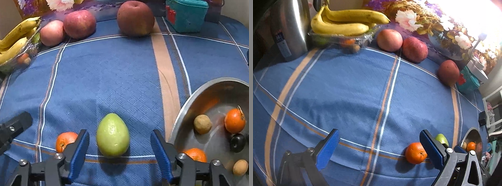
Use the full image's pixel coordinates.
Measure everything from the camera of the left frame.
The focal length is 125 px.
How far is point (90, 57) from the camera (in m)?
0.221
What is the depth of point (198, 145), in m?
0.134
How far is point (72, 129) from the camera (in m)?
0.171
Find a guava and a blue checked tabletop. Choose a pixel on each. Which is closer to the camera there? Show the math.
Guava: pixel (113, 135), depth ≈ 12.8 cm
Blue checked tabletop: pixel (111, 74), depth ≈ 19.5 cm
Depths: 12.8 < 19.5
Answer: guava
